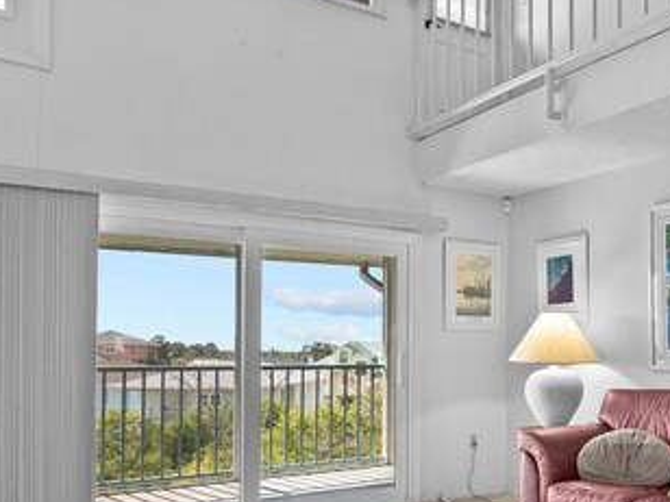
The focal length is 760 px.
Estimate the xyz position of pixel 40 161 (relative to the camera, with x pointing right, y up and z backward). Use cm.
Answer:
(-144, 42, -419)

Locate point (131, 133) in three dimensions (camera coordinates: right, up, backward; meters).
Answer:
(-1.05, 0.60, -4.40)

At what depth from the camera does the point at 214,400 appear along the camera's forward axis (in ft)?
15.6

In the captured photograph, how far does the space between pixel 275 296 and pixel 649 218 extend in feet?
7.57

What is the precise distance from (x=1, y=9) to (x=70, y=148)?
709mm

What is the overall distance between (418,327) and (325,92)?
160 cm

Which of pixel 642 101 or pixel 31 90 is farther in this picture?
pixel 31 90

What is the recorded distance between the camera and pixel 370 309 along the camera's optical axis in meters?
5.10

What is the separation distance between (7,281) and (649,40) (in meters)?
3.21

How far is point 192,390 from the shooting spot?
4734 millimetres

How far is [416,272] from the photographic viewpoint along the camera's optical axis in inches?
201

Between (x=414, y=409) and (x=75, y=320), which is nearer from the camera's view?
(x=75, y=320)

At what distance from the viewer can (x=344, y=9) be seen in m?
5.13

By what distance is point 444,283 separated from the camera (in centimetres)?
521

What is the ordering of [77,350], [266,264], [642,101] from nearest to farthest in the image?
[642,101] < [77,350] < [266,264]

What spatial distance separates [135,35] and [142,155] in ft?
2.10

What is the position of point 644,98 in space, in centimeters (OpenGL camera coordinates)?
(140, 68, -335)

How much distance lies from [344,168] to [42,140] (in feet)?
5.57

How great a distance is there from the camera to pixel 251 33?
15.8ft

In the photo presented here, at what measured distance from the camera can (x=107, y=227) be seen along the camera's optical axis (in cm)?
436

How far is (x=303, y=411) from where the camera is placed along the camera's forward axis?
16.7ft

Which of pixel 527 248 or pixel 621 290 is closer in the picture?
pixel 621 290

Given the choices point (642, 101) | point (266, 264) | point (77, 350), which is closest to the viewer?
point (642, 101)
